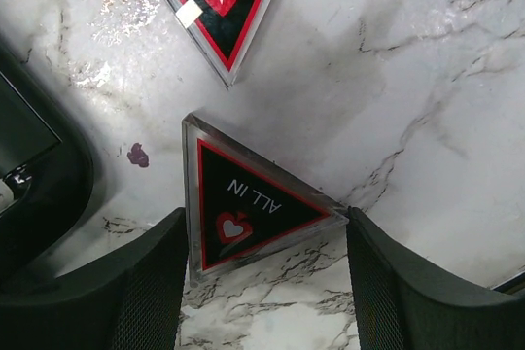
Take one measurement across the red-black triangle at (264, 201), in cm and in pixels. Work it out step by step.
Actual span ≈ 3.7 cm
Edge pixels: (200, 205), (305, 200)
Span in pixels = √((305 - 200)² + (205 - 200)²) = 105 px
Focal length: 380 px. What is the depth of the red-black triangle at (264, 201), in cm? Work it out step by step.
Depth = focal length · actual span / span in pixels = 380 · 3.7 / 105 = 13.4 cm
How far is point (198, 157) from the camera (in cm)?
13.1
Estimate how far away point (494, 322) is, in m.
0.045
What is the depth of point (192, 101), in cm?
13.4
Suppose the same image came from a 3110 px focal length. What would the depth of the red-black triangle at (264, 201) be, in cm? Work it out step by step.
Depth = focal length · actual span / span in pixels = 3110 · 3.7 / 105 = 109.6 cm
